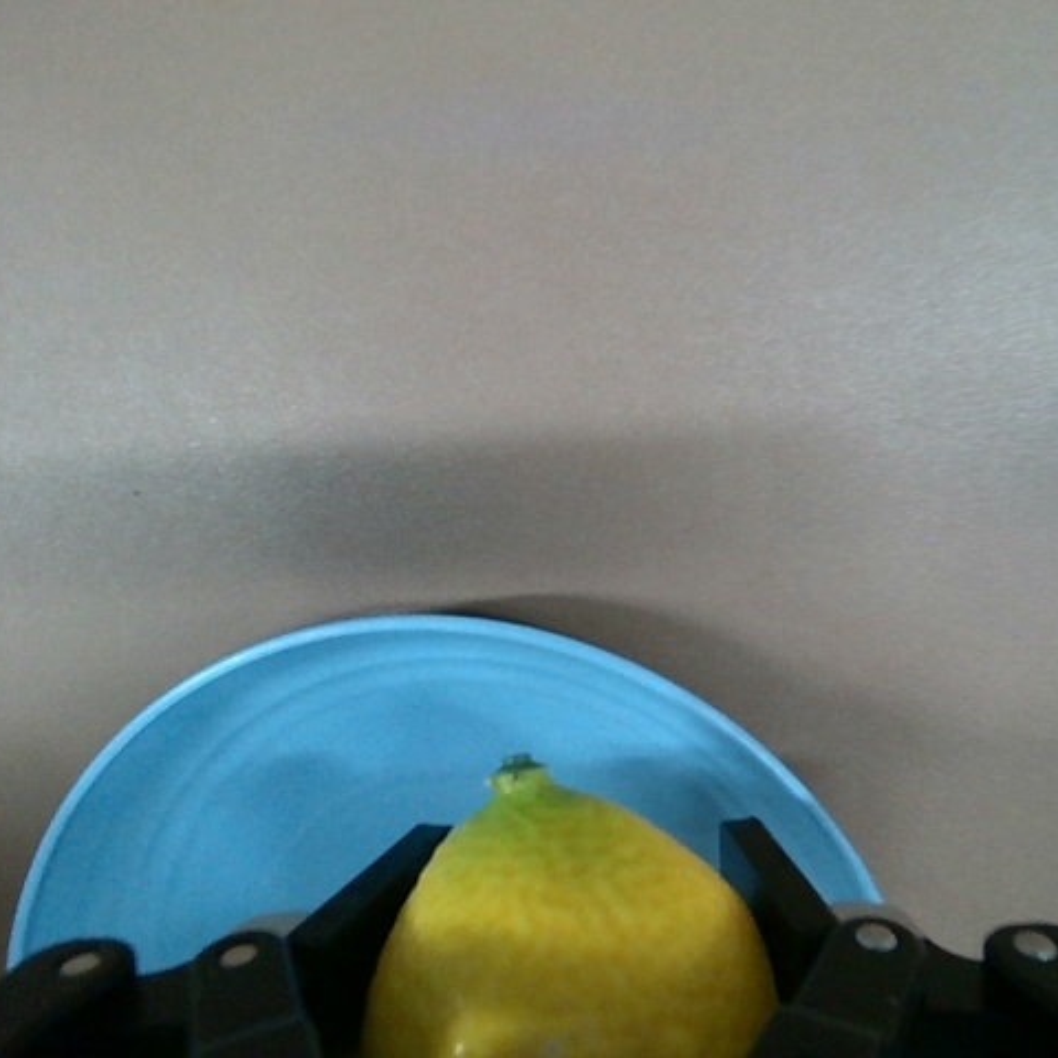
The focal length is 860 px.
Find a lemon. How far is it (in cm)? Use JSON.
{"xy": [560, 931], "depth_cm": 11.0}
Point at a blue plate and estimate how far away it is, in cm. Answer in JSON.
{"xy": [267, 781], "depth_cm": 19.9}
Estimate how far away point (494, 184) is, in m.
0.18
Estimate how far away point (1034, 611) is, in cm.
18.4
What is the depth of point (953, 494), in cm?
18.3
